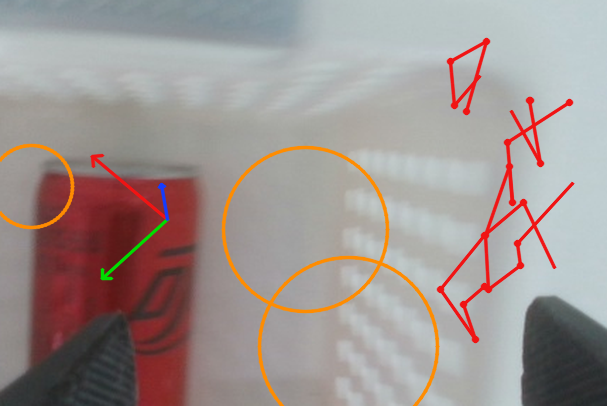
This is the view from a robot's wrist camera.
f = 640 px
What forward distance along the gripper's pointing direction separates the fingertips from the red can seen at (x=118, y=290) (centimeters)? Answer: 8.7 centimeters
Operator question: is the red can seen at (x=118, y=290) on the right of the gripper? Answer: nope
